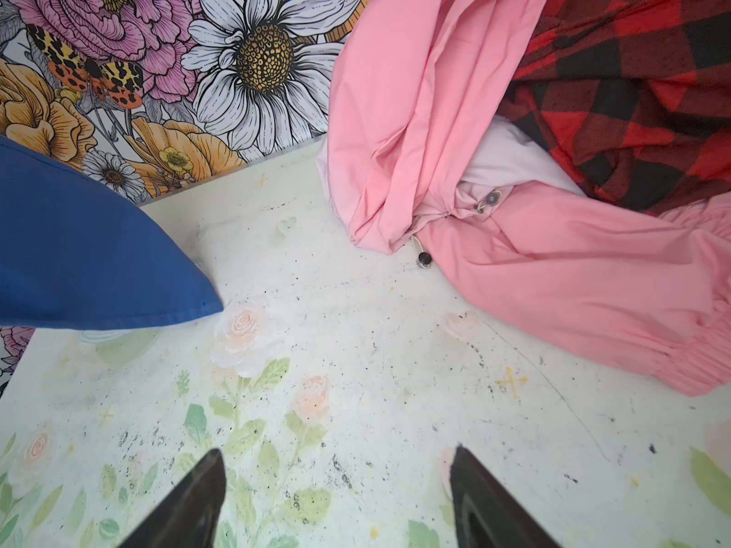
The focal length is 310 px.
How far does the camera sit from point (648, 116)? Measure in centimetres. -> about 28.2 centimetres
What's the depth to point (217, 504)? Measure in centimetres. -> about 8.0 centimetres
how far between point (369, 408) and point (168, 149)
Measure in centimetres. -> about 62.3 centimetres
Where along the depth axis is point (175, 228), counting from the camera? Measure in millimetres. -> about 578 millimetres
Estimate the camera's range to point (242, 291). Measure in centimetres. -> about 43.9 centimetres
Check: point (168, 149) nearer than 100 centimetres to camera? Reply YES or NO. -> YES
